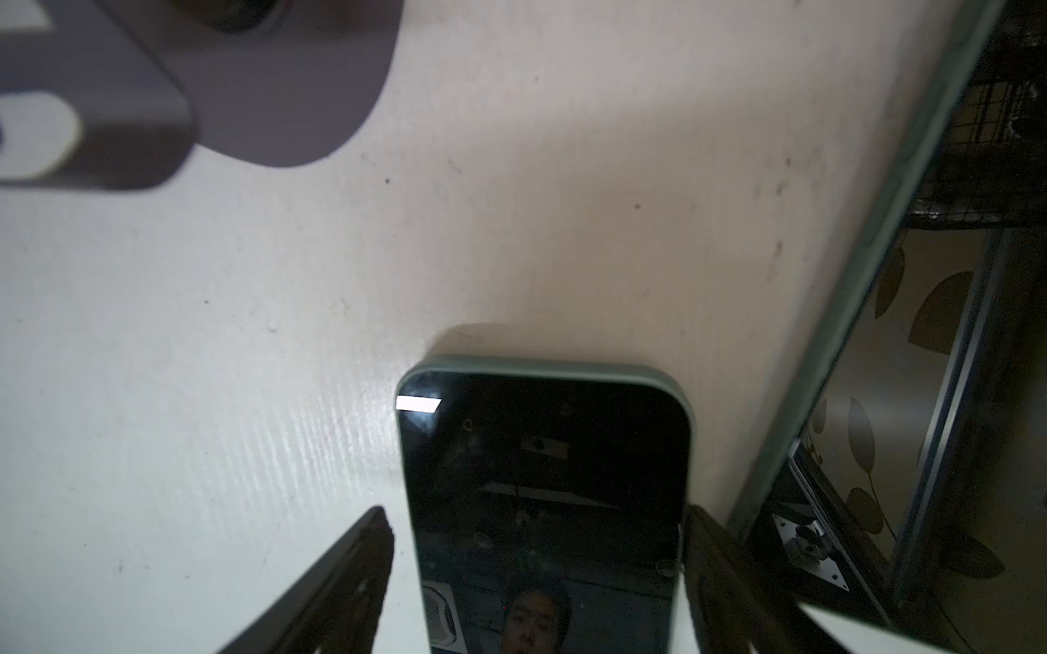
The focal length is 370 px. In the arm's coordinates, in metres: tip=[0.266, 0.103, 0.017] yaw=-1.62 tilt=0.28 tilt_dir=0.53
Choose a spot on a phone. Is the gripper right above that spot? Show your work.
Phone: at (547, 450)
Where the gripper would land: (533, 520)
Gap right in the image ~ 0.004 m
Gap up in the image ~ 0.021 m
Image right, in the arm's axes = (cos(yaw), sin(yaw)) = (cos(-1.62), sin(-1.62)) = (-0.049, -0.999)
Image up, in the arm's axes = (-sin(yaw), cos(yaw)) = (0.999, -0.049)
Move = gap right * image right + gap up * image up = 0.004 * (-0.049, -0.999) + 0.021 * (0.999, -0.049) = (0.021, -0.005) m
New position = tip + move = (0.266, 0.103) + (0.021, -0.005) = (0.287, 0.098) m
Length of the move = sqrt(0.021**2 + (-0.005)**2) = 0.022 m
Lined up (within 0.02 m)? 0.022 >= 0.02, so no
